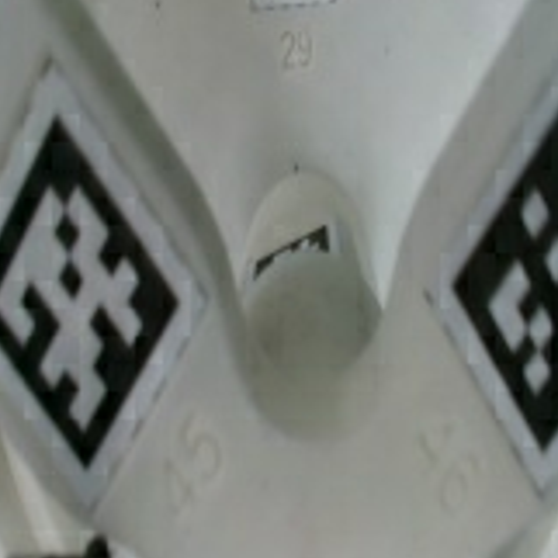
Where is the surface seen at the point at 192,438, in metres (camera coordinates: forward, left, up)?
(0.074, 0.012, -0.012)

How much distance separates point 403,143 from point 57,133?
127 millimetres

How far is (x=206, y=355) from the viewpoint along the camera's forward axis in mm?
72

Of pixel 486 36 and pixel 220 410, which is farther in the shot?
pixel 486 36

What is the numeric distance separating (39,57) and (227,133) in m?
0.110

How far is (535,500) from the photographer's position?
0.074 metres

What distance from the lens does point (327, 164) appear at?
0.176 meters

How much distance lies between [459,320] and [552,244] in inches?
0.51

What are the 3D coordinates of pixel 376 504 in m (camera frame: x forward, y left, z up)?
(0.075, -0.013, -0.018)

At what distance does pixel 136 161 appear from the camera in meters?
0.070

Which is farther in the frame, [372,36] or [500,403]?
[372,36]

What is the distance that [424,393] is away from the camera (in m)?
0.072

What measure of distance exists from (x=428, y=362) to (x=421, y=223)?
1.0 centimetres

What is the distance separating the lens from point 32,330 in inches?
2.86

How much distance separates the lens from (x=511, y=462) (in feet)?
0.241

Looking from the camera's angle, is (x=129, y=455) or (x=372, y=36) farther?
(x=372, y=36)

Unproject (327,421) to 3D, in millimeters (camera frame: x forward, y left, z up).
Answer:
(76, -7, -11)

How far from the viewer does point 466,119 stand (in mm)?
69

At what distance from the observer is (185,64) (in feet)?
0.567

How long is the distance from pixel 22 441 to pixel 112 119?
0.028 m
